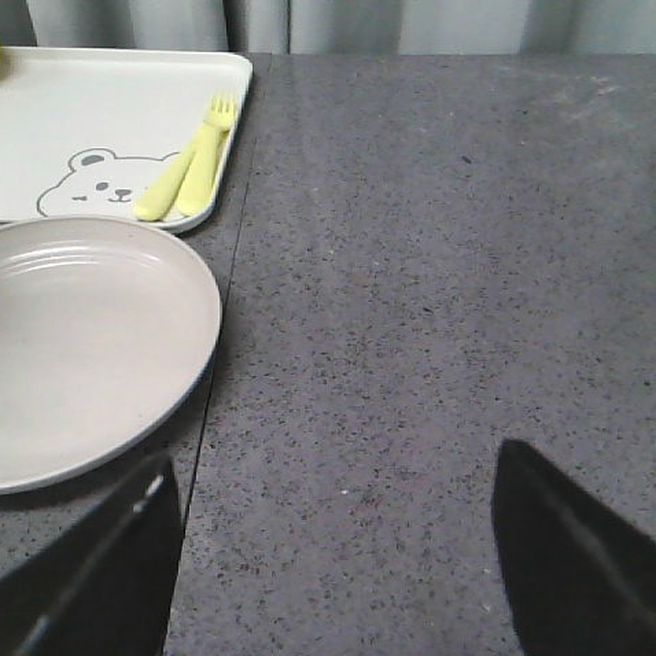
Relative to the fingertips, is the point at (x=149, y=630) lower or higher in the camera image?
Lower.

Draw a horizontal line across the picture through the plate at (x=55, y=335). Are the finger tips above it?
No.

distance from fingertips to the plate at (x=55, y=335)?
Approx. 0.319 m.

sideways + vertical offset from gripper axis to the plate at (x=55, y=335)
0.163 m to the left, 0.078 m down.

